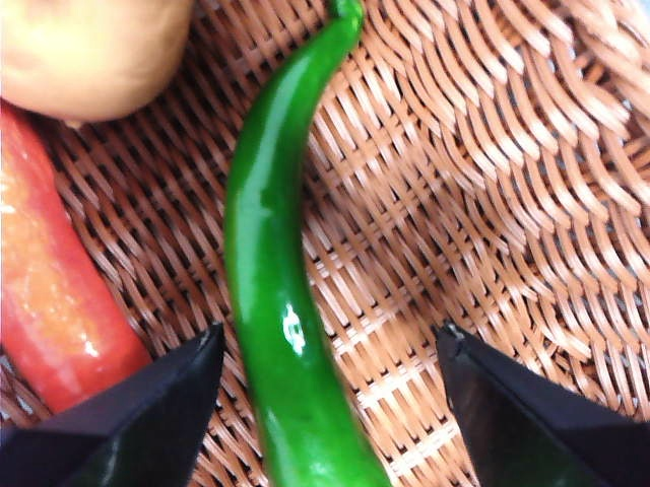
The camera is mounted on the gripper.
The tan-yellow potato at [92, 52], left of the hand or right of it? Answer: left
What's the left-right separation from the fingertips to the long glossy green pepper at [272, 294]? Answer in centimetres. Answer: left by 1.5
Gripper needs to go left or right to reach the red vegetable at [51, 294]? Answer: left
